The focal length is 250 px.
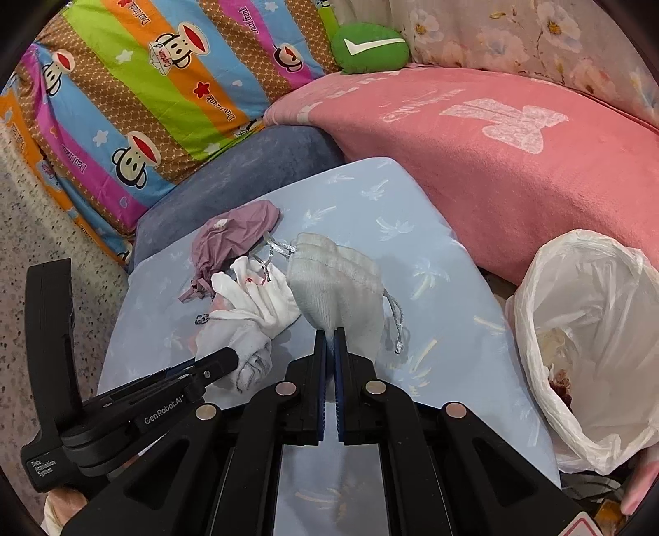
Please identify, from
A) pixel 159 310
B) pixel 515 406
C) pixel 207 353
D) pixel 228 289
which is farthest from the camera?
pixel 159 310

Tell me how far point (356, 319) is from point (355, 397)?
0.224 ft

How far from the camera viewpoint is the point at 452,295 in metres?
0.222

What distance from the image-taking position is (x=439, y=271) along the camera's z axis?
0.243 metres

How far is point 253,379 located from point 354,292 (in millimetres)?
130

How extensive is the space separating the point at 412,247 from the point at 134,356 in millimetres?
461

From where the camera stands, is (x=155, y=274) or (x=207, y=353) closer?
(x=207, y=353)

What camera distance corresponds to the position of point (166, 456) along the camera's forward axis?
4.5 cm

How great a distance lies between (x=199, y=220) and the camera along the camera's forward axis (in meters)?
0.613

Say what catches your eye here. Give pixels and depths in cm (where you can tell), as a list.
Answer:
- grey drawstring pouch (337, 285): 13.7 cm
- pink blanket (514, 165): 25.6 cm
- white plastic bag (584, 342)

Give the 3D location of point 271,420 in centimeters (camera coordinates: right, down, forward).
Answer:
(-1.7, 4.1, 6.3)

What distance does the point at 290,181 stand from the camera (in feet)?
2.346

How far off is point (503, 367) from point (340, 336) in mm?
151

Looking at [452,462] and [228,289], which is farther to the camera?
[228,289]

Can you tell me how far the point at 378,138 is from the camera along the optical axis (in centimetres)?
47.2

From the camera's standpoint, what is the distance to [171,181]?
811 millimetres

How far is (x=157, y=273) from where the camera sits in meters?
0.460

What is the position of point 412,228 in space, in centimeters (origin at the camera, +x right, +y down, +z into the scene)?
(9.7, -5.9, 29.2)
